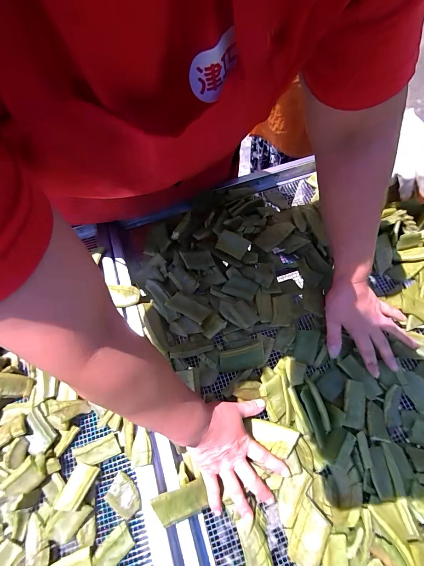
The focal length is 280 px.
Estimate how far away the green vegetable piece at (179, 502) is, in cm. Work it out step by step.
Edge pixels: (156, 514), (206, 492)
True size ≈ 6.9 cm
Apparent size = √((206 − 156)² + (514 − 492)²) = 55 px
Depth = focal length × true size ÷ apparent size = 280 × 6.9 ÷ 55 = 35.1 cm
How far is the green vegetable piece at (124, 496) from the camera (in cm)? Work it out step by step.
Edge pixels: (112, 482), (139, 510)
True size ≈ 5.2 cm
Apparent size = √((139 − 112)² + (510 − 482)²) = 39 px
Depth = focal length × true size ÷ apparent size = 280 × 5.2 ÷ 39 = 37.3 cm
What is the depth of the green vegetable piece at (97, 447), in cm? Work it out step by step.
Edge pixels: (76, 461), (118, 442)
True size ≈ 6.6 cm
Apparent size = √((118 − 76)² + (461 − 442)²) = 46 px
Depth = focal length × true size ÷ apparent size = 280 × 6.6 ÷ 46 = 40.2 cm
